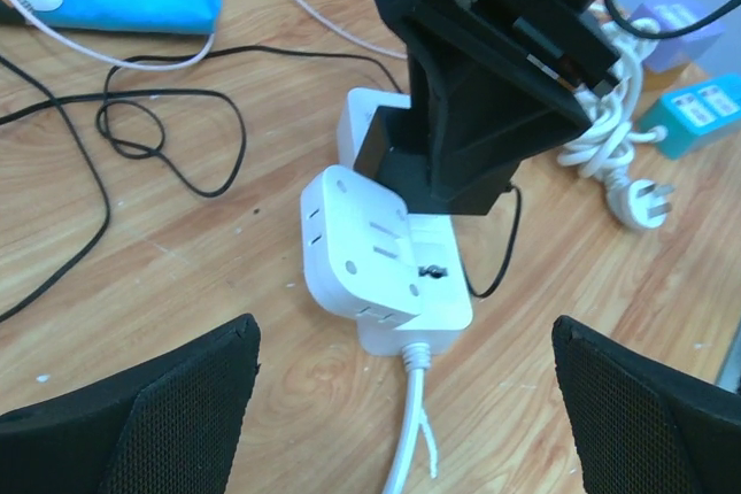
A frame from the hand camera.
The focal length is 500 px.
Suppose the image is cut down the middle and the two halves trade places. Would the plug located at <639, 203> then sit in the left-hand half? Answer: yes
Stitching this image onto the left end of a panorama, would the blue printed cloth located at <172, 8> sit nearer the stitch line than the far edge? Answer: no
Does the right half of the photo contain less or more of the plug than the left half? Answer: more
